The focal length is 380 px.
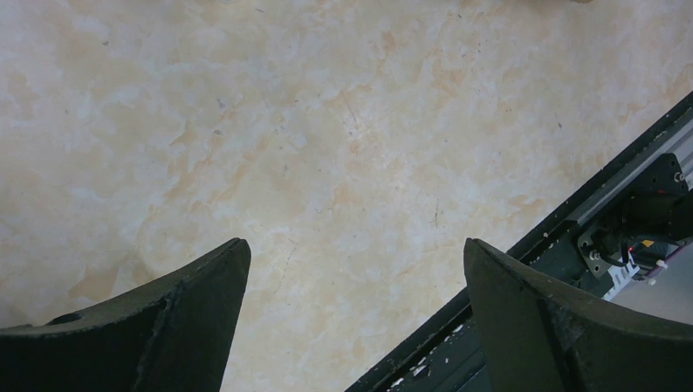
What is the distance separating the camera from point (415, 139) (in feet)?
1.31

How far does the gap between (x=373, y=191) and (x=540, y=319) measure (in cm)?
30.7

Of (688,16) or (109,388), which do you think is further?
(688,16)

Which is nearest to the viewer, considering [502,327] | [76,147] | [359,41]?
[502,327]

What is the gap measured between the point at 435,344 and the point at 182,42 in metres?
0.40

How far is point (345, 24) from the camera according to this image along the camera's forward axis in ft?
1.20

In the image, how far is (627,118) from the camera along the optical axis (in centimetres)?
48.2

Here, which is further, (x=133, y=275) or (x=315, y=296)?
(x=315, y=296)

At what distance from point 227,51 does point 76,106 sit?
0.426 feet

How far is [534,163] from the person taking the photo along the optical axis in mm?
446

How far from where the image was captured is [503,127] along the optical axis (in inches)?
16.86

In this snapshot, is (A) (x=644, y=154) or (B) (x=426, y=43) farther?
(A) (x=644, y=154)

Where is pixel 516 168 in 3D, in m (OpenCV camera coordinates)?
(0.200, -0.032, 0.439)

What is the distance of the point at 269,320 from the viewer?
0.37 meters

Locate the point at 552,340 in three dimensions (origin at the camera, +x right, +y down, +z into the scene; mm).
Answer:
(45, 32, 81)

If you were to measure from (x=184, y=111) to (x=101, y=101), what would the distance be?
0.06 metres

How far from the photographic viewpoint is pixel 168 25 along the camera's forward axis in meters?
0.32

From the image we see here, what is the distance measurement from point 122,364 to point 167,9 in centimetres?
33.3

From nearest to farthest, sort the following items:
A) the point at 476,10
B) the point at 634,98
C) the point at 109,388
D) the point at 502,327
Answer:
the point at 109,388, the point at 502,327, the point at 476,10, the point at 634,98

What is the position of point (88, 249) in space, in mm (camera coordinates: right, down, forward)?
(-219, 45, 322)

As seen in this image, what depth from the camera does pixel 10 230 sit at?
0.30 m

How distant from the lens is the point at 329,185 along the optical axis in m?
0.38

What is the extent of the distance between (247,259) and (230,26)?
0.863 feet
